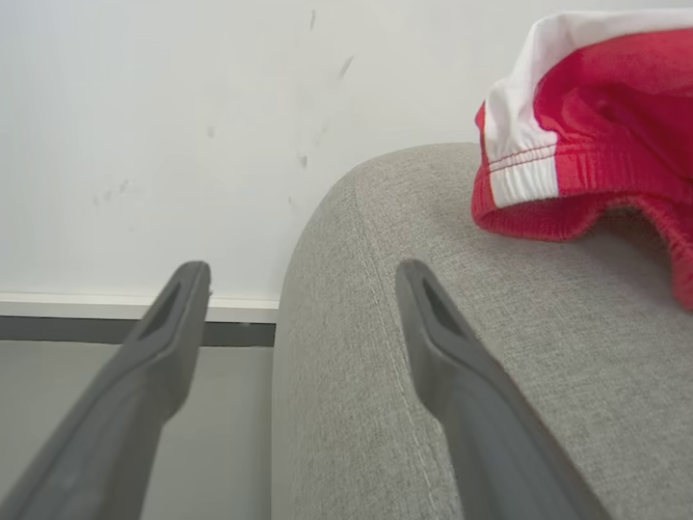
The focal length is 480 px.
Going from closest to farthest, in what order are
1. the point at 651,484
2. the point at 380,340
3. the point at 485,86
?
the point at 651,484, the point at 380,340, the point at 485,86

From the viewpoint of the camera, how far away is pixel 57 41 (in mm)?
371

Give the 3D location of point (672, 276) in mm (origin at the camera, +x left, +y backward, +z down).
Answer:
(-116, -171, 6)

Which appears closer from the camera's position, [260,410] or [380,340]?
[380,340]

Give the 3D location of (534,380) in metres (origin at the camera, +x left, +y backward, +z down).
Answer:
(-0.056, -0.141, 0.036)

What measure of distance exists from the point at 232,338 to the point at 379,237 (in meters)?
0.37

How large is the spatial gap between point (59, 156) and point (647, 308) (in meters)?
0.47

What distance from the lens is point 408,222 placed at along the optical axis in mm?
225

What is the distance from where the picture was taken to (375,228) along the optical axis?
0.23 meters

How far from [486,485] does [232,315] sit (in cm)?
48.2

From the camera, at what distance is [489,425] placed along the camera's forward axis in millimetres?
72

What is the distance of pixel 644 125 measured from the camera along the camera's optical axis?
16.1 cm

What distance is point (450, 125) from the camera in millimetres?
448

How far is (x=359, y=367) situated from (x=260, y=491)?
0.32 m

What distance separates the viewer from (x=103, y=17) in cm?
36.7

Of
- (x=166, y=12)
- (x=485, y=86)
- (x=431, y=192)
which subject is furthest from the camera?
(x=485, y=86)

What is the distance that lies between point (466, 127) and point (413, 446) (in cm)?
37.1

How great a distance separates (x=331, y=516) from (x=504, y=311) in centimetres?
9.1

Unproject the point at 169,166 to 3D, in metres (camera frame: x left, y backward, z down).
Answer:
(0.170, -0.437, -0.089)

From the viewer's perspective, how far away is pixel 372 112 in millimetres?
432

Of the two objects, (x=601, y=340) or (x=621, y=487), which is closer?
(x=621, y=487)

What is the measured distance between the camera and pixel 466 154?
0.935 ft

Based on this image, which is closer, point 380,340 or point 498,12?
point 380,340
